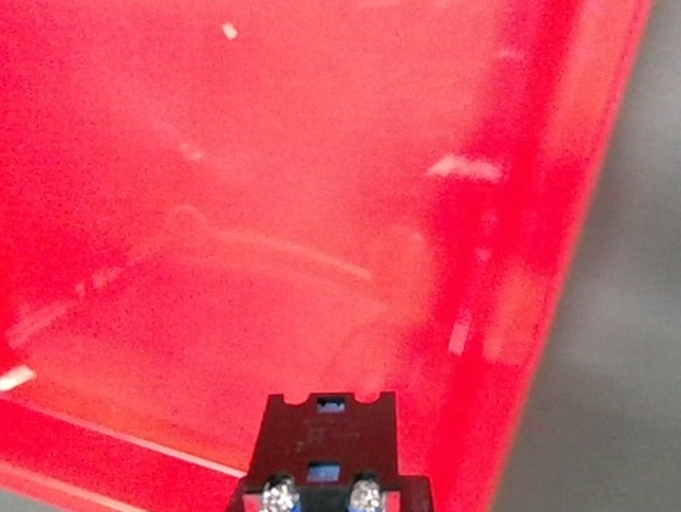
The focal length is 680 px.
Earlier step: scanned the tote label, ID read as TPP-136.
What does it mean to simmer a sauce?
Cook it gently just below boiling
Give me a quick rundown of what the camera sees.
The view is mostly the inside of a shiny red plastic container, with some glare and reflections on its surfaces. A dark gripper part with two shiny screw-like pieces sticks in from the bottom edge. Outside the container on the right is a blurry grey surface.
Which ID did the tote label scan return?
TPP-136
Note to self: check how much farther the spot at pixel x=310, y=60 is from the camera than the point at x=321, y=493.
10.3 centimetres.
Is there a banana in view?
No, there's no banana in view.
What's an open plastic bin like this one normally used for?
Holding or carrying items
